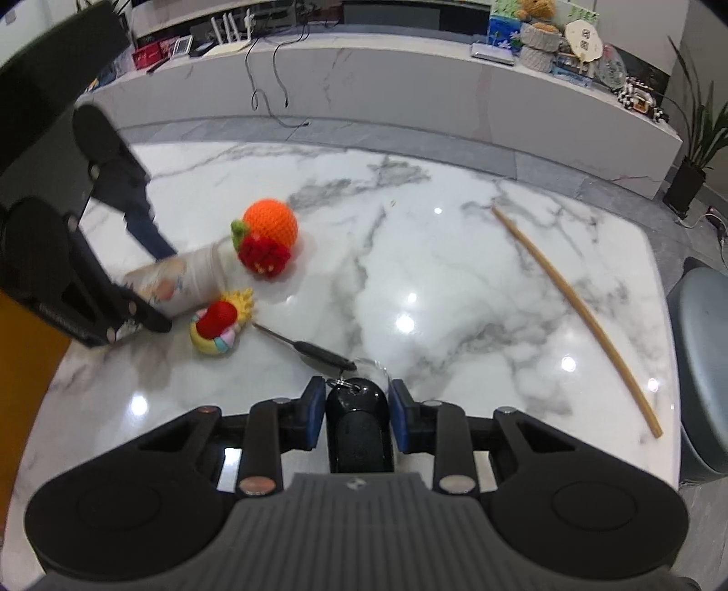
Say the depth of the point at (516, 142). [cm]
roughly 100.4cm
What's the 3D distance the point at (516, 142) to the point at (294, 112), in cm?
roughly 84.2cm
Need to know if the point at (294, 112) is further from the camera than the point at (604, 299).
yes
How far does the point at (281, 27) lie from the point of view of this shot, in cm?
roughly 103.7cm
